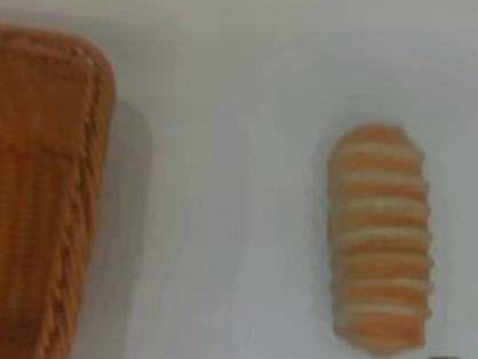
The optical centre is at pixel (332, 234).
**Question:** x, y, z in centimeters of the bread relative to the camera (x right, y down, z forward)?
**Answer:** (2.8, 0.3, 40.6)

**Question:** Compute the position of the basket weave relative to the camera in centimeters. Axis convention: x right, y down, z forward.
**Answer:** (-16.4, -8.6, 39.8)

